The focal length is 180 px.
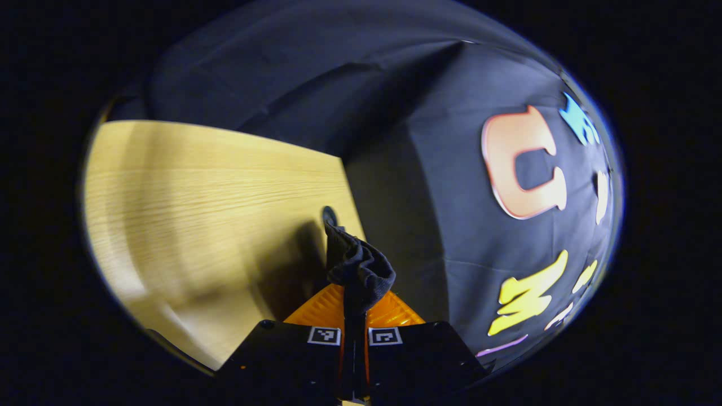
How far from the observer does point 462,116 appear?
0.950ft

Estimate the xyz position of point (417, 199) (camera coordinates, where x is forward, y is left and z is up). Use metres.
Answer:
(0.339, -0.111, 0.015)

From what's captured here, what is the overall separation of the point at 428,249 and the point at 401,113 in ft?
1.069

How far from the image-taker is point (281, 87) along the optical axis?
12.86 inches

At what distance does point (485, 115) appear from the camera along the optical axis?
0.899ft

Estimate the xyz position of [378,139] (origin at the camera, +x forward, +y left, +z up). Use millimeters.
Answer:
(358, -40, 160)

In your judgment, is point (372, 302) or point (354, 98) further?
point (354, 98)

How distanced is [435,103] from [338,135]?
0.242m

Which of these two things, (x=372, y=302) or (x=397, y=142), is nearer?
(x=372, y=302)

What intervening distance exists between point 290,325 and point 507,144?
1.510 feet

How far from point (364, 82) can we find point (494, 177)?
37.9 centimetres

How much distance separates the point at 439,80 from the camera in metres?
0.282

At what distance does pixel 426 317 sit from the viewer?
373 mm

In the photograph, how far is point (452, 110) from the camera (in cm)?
29.2

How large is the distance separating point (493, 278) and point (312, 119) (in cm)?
62.7

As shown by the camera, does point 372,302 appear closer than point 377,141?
Yes

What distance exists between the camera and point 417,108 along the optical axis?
1.012ft

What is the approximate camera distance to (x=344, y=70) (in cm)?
31.5

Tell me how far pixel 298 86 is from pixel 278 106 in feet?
0.265

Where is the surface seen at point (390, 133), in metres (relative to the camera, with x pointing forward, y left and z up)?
(0.343, -0.062, 0.171)

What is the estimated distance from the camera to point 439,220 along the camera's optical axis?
0.327 metres
